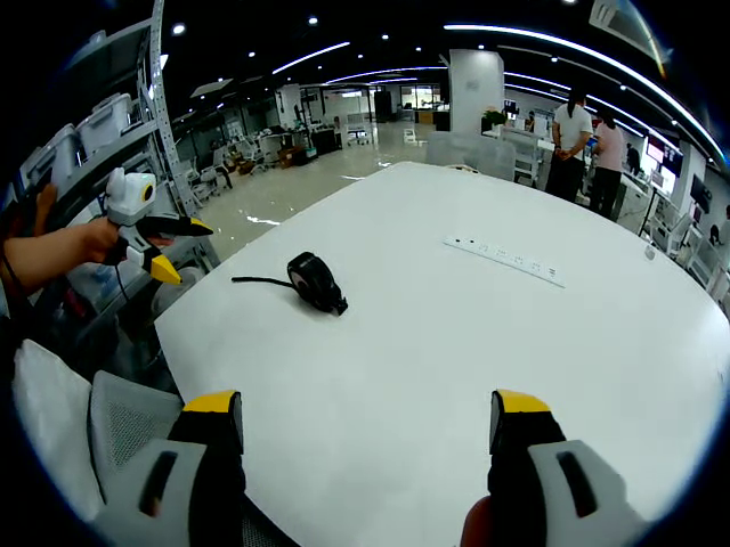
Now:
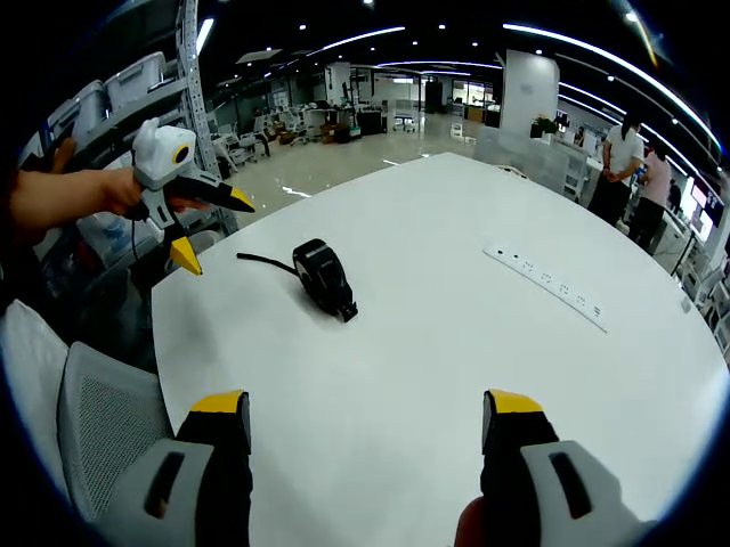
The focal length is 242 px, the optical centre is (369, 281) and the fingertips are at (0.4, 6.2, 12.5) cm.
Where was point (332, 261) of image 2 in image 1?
[322, 267]
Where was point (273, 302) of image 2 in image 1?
[274, 312]
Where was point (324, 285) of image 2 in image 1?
[319, 288]
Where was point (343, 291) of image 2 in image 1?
[334, 290]
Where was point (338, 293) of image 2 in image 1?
[330, 293]
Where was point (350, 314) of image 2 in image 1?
[342, 308]
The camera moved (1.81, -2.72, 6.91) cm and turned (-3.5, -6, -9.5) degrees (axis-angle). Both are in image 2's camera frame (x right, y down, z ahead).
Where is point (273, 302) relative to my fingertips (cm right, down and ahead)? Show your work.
Match in image 1: (274, 312)
Lens distortion: small
With the camera's turn undone = (274, 312) rotated by (3.5, 6, 9.5) degrees = (300, 283)
Disparity in x = 300 - 273 = 27 px
Pixels from centre = 300 - 369 = -69 px
Depth = (focal length * move right - pixels from centre * move ahead) / disparity = (242 * 1.81 - (-69) * 6.91) / 27 = (438.02 - (-476.79)) / 27 = 914.81 / 27 = 33.9 cm
Right of the camera ~ -14.4 cm
Down from the camera ~ 3.1 cm
From the fingertips = (right, down, depth) - fingertips = (-14.4, 3.1, 33.9) - (0.4, 6.2, 12.5) = (-14.8, -3.1, 21.4) cm
Between the fingers? no
